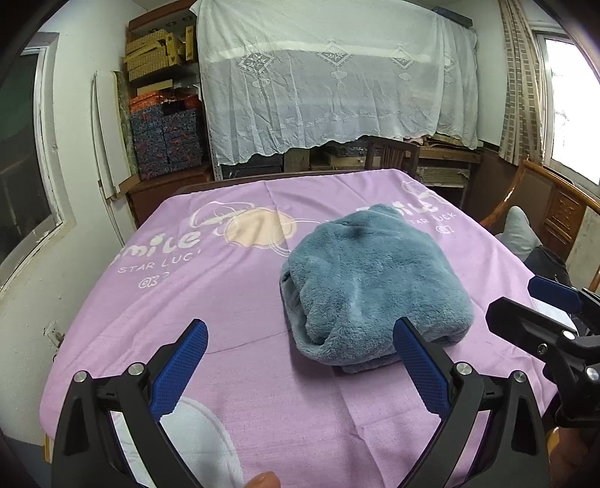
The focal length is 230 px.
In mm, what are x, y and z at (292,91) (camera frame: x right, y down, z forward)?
(-47, -939, 1079)

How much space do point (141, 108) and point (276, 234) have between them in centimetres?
158.6

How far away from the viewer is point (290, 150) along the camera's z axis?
4.532ft

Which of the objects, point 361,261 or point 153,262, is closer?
point 361,261

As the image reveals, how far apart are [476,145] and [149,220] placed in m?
2.085

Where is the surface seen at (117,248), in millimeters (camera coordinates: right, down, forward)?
(-1214, -52, 1176)

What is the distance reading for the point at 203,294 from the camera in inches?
13.00

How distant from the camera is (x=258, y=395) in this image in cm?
20.3

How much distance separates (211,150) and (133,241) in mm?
1060

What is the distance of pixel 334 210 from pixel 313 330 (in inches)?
16.11

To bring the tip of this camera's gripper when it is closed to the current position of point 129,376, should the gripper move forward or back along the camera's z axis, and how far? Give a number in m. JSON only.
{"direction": "back", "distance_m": 0.071}

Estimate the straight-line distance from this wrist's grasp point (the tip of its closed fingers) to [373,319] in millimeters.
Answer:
85

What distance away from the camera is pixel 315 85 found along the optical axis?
3.533 ft

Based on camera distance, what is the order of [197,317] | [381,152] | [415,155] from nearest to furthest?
[197,317]
[415,155]
[381,152]

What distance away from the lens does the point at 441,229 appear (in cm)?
47.3

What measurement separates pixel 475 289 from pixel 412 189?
0.474 m

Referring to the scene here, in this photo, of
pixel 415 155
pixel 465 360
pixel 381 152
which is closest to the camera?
pixel 465 360

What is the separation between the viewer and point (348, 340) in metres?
0.174

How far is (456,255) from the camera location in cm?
39.0

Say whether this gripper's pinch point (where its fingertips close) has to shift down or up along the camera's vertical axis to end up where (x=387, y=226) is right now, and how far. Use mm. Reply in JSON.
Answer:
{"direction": "up", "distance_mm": 77}

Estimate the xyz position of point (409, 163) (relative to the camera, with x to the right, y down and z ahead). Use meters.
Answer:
(0.556, -0.477, 1.029)

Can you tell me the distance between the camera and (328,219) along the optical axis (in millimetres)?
517

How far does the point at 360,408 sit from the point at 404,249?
0.597 ft

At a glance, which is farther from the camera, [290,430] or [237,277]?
[237,277]

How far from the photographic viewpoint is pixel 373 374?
0.711 feet

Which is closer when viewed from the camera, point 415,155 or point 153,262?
point 153,262

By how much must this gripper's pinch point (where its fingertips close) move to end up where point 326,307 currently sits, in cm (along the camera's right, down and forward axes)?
(2.1, 0.9, 6.1)
